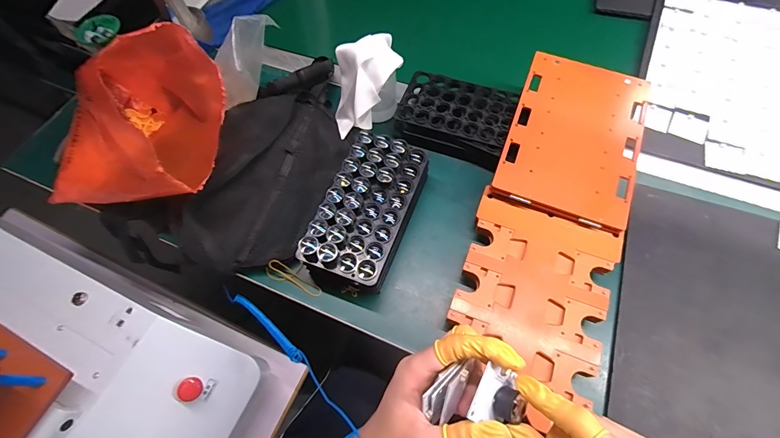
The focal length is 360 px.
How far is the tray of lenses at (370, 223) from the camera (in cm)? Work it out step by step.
Edge pixels: (395, 139), (327, 290)
Physical size ≈ 21.4 cm
Size in the image = √((395 − 327)² + (290 − 139)²) = 166 px
Distance from the camera = focal length × physical size ÷ size in the image = 360 × 21.4 ÷ 166 = 46.4 cm
